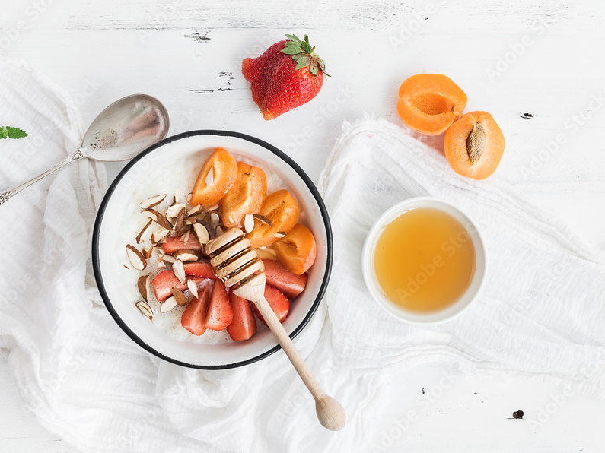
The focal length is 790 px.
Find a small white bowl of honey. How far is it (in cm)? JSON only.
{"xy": [425, 261], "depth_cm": 54.2}
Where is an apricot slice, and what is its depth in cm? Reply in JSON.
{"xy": [430, 102], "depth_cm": 55.2}
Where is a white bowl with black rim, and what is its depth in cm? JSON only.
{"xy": [122, 278], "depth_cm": 52.1}
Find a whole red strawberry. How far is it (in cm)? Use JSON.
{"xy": [284, 76], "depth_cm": 51.7}
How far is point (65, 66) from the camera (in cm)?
55.0
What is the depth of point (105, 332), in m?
0.539
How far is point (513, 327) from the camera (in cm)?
55.1
